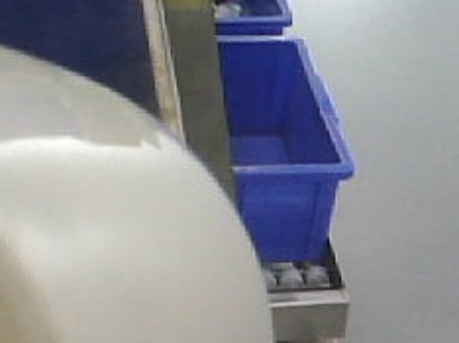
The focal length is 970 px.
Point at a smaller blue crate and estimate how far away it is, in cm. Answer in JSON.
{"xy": [277, 147], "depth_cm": 156.6}
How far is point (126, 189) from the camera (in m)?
0.104
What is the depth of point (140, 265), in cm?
9.7
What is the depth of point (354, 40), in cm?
215.5
